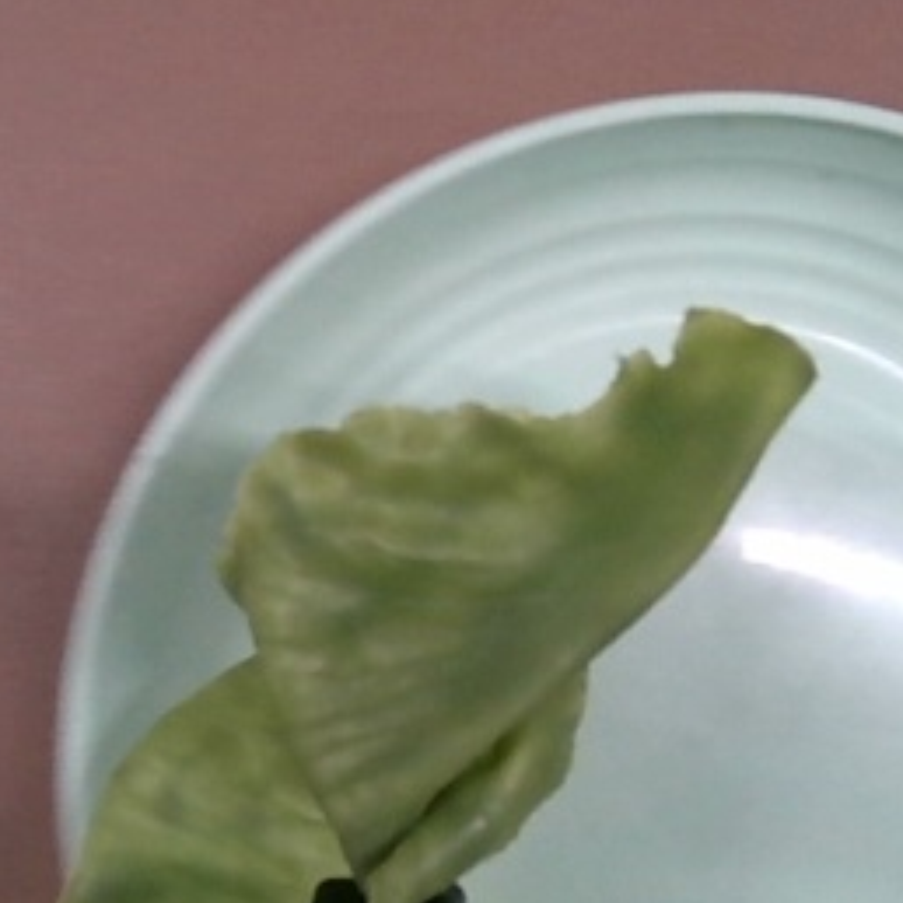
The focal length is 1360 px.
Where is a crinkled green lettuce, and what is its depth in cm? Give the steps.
Pixel: (428, 565)
Opposite edges: (222, 578), (554, 787)
Size in the image = sqrt((554 - 222)^2 + (787 - 578)^2) = 392 px
Actual size: about 4.4 cm
Distance = focal length * actual size / size in the image = 1360 * 4.4 / 392 = 15.3 cm
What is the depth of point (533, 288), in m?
0.219
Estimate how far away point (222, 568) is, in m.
0.154
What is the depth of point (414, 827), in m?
0.146
